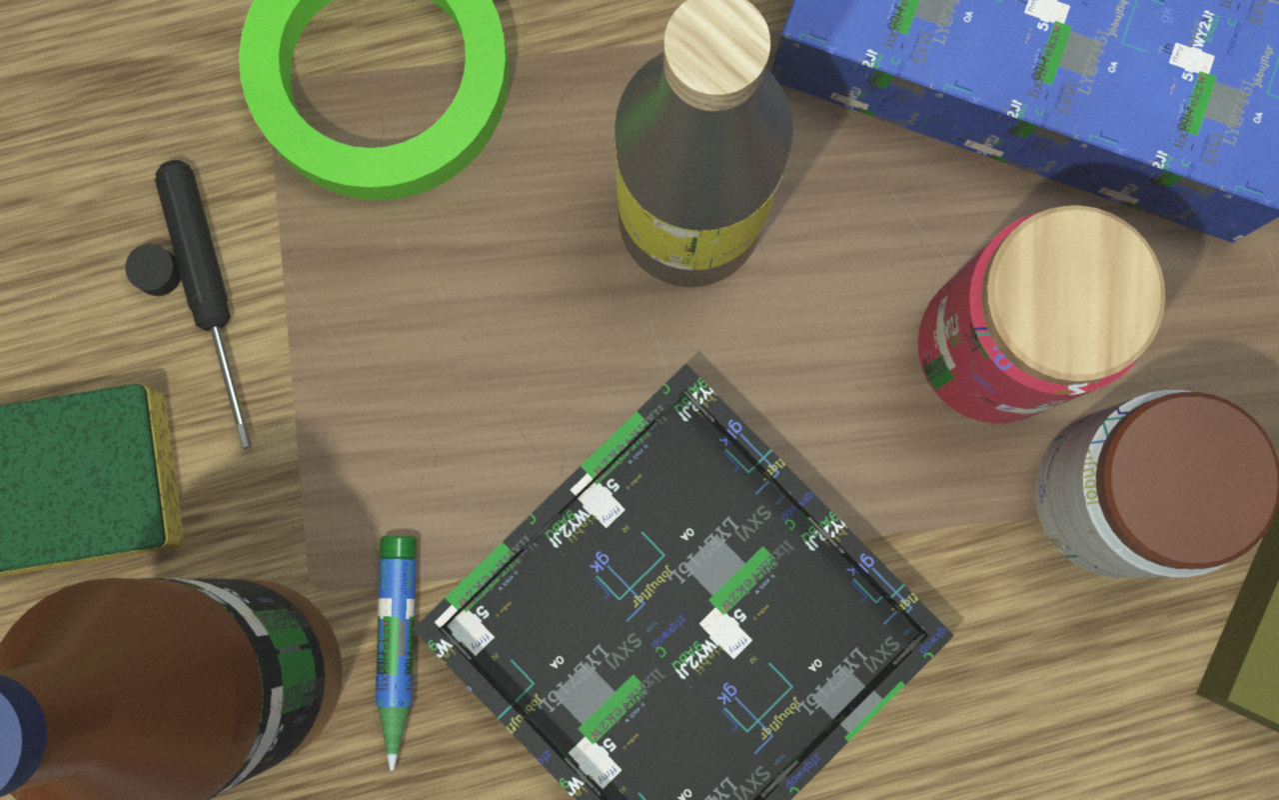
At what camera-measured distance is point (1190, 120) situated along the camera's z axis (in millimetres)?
657

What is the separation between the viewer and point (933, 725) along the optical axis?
69.3 cm

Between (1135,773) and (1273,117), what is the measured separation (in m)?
0.264

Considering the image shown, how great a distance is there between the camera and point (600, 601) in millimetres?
694

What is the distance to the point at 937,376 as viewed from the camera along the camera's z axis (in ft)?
2.231

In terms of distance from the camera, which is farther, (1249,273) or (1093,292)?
(1249,273)

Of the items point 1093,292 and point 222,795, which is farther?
point 222,795

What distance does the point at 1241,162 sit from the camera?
0.655 metres

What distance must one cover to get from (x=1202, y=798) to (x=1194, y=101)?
27.7 cm

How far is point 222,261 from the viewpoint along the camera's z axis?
2.337 feet

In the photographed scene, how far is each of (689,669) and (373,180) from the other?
0.769ft

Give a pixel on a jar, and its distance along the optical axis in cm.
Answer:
(1159, 486), 60.2 cm

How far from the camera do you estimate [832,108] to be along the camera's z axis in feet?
2.360

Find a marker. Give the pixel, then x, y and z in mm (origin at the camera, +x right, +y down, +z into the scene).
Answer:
(395,638), at (-97, 95, 681)

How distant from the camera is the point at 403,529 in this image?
70.0 cm

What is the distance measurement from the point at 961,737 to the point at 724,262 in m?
0.214

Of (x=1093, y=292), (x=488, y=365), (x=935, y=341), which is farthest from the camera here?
(x=488, y=365)

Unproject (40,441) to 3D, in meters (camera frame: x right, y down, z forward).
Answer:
(-0.234, 0.016, 0.670)

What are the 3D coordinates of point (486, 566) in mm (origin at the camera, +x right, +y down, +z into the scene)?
(-60, 65, 671)
